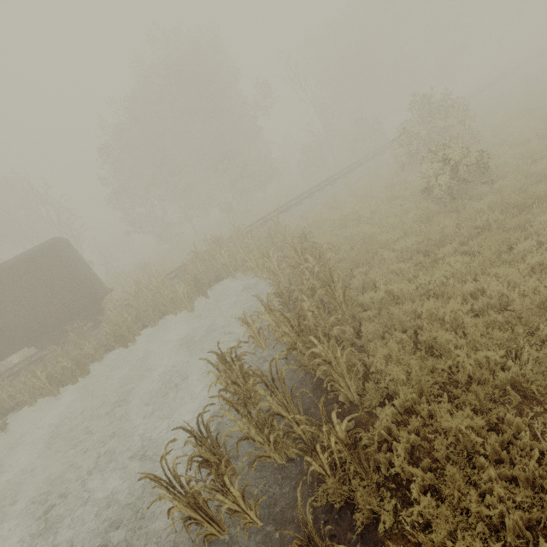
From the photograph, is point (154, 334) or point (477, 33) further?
point (477, 33)

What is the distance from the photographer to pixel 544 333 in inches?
169

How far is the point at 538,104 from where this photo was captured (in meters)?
14.7

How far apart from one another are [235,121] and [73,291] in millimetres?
21862

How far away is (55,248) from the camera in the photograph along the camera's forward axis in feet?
44.2

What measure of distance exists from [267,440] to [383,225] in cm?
908

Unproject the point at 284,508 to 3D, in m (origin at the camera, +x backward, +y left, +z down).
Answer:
(-4.28, -0.17, 3.67)

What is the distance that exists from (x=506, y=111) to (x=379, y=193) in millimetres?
10279

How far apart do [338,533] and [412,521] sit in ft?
3.26

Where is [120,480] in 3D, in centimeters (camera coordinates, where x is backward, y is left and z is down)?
(-634, 354, 480)

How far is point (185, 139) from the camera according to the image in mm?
24766

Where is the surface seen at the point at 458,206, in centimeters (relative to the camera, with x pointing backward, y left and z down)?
(-948, -641, -232)

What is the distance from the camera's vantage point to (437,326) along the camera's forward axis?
5324 mm

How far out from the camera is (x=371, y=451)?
3719 millimetres

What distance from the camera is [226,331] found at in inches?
396

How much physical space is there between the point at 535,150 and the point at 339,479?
1306 cm

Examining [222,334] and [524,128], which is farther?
[524,128]

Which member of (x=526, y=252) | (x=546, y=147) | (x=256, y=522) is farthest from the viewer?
(x=546, y=147)

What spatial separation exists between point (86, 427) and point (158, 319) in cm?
570

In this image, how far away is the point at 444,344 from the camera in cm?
502

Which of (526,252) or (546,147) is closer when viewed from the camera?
(526,252)

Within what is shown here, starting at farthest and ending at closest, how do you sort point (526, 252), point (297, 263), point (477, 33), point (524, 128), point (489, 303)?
point (477, 33), point (524, 128), point (297, 263), point (526, 252), point (489, 303)

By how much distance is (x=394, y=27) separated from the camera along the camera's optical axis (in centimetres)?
3288
